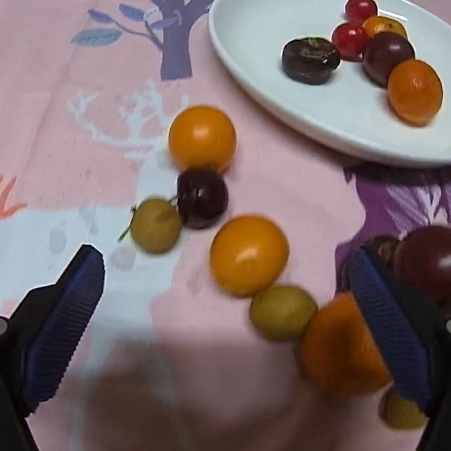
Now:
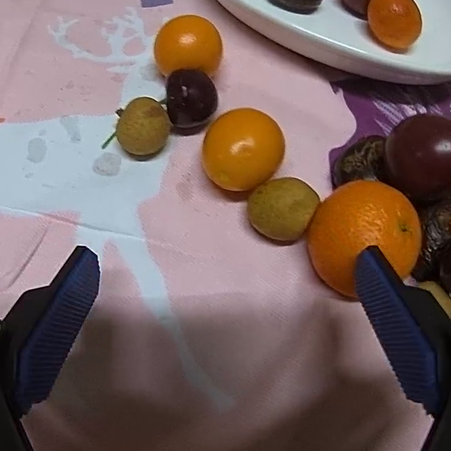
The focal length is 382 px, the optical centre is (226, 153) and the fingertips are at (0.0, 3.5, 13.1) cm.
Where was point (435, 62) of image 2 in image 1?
out of view
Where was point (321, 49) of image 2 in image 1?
[335, 139]
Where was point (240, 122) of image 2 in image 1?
[246, 231]
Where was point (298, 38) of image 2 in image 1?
[312, 128]
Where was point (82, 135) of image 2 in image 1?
[99, 227]
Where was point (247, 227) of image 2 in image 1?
[250, 325]
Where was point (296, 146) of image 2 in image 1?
[302, 244]
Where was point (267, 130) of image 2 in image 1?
[271, 239]
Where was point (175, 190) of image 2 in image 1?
[184, 286]
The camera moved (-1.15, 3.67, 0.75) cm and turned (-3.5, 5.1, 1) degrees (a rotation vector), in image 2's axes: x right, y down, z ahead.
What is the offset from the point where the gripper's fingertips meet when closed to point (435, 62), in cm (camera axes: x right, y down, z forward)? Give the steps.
Match in image 1: out of view, so can't triangulate
Estimated depth ≈ 25.5 cm
Right of the camera ≈ 16.1 cm
Down from the camera ≈ -6.9 cm
Offset = (right, down, depth) − fingertips = (16.1, -6.9, 25.5) − (0.0, 3.5, 13.1) = (16.1, -10.4, 12.4) cm
Between the fingers? no
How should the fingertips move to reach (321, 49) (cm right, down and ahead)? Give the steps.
Match in image 1: (335, 139)
Lens distortion: too large to triangulate
Estimated depth ≈ 20.0 cm
Right of the camera ≈ 5.2 cm
Down from the camera ≈ -5.7 cm
Offset = (right, down, depth) − fingertips = (5.2, -5.7, 20.0) − (0.0, 3.5, 13.1) = (5.2, -9.2, 6.9) cm
Between the fingers? no
